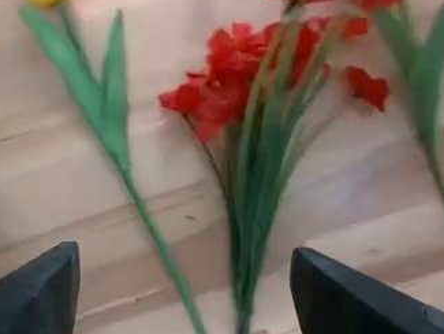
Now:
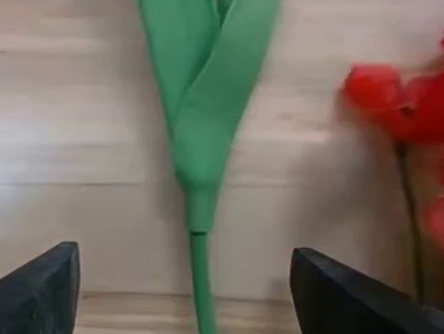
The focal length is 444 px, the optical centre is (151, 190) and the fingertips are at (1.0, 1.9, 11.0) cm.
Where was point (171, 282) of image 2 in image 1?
[122, 200]
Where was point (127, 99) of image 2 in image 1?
[80, 132]
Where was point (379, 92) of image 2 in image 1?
[169, 100]
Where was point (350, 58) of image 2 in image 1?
[157, 93]
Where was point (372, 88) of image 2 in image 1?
[167, 99]
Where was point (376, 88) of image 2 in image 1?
[168, 99]
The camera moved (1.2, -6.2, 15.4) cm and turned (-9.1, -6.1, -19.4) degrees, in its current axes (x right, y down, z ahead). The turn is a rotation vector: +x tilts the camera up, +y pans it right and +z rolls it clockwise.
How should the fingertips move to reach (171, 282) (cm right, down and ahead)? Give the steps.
In image 1: (122, 200)
Lens distortion: small
Corrected for the turn = (122, 200) rotated by (9.1, 6.1, 19.4) degrees = (179, 128)
Parallax in y = 128 - 282 = -154 px
Pixels from centre = 128 - 190 = -62 px
Depth = (focal length * move down - pixels from centre * move ahead) / parallax = (444 * (-6.2) - (-62) * 15.4) / (-154) = (-2752.8 - (-954.8)) / (-154) = -1798 / (-154) = 11.7 cm
Right of the camera = (x - centre x) * depth / focal length = (171 - 151) * 11.7 / 444 = 0.5 cm
Down from the camera = (y - centre y) * depth / focal length = (282 - 190) * 11.7 / 444 = 2.4 cm
Offset = (right, down, depth) - fingertips = (0.5, 2.4, 11.7) - (1.0, 1.9, 11.0) = (-0.5, 0.5, 0.7) cm
Is that point where the fingertips would close? maybe
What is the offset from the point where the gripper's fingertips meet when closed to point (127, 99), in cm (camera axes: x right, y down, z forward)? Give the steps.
In image 1: (80, 132)
Lens distortion: small
Corrected for the turn = (80, 132) rotated by (9.1, 6.1, 19.4) degrees = (161, 47)
Parallax in y = 47 - 99 = -52 px
Pixels from centre = 47 - 190 = -143 px
Depth = (focal length * move down - pixels from centre * move ahead) / parallax = (444 * (-6.2) - (-143) * 15.4) / (-52) = (-2752.8 - (-2202.2)) / (-52) = -550.6 / (-52) = 10.6 cm
Right of the camera = (x - centre x) * depth / focal length = (127 - 151) * 10.6 / 444 = -0.6 cm
Down from the camera = (y - centre y) * depth / focal length = (99 - 190) * 10.6 / 444 = -2.2 cm
Offset = (right, down, depth) - fingertips = (-0.6, -2.2, 10.6) - (1.0, 1.9, 11.0) = (-1.6, -4.1, -0.4) cm
Is that point where the fingertips would close? no
